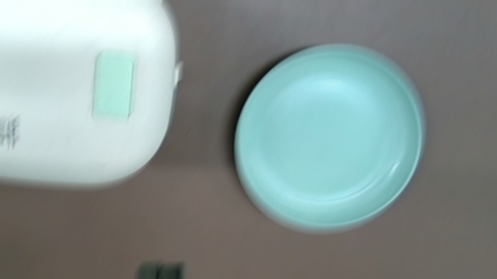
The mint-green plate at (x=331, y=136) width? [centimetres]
About 19.8cm.
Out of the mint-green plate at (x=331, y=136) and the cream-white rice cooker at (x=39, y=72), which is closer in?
The cream-white rice cooker.
